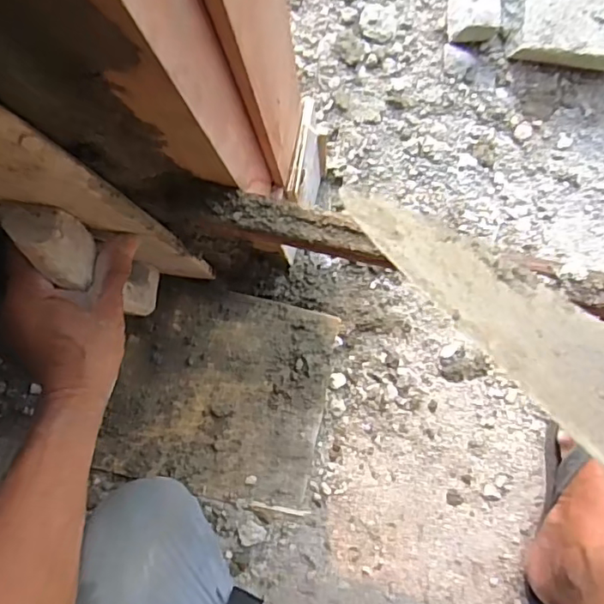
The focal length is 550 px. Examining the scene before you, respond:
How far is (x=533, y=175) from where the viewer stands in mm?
677

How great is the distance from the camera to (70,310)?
0.395m

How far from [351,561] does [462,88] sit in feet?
1.910

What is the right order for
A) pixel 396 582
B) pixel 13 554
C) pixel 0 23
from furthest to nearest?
1. pixel 396 582
2. pixel 13 554
3. pixel 0 23

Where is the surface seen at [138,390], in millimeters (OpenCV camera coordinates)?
(-195, 106, 653)

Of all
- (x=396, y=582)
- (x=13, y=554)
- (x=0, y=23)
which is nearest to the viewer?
(x=0, y=23)

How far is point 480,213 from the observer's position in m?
0.671

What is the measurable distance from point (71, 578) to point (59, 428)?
0.312 feet

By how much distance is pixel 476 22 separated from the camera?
63.6 cm

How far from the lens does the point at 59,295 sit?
15.57 inches

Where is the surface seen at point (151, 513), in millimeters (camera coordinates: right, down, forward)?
(-154, 215, 559)

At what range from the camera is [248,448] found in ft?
2.151

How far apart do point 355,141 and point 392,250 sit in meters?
0.547

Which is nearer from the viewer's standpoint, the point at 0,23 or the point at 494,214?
the point at 0,23

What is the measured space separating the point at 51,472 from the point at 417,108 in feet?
1.826

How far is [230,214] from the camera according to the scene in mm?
346

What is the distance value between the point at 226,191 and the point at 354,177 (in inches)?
14.01

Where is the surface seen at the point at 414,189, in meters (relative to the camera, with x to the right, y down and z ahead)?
(0.137, -0.137, 0.670)

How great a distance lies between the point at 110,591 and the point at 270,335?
30.3cm

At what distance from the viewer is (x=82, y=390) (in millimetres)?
393

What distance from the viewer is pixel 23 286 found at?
387mm

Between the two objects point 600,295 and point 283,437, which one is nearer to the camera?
point 600,295

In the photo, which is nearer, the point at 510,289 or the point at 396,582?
the point at 510,289
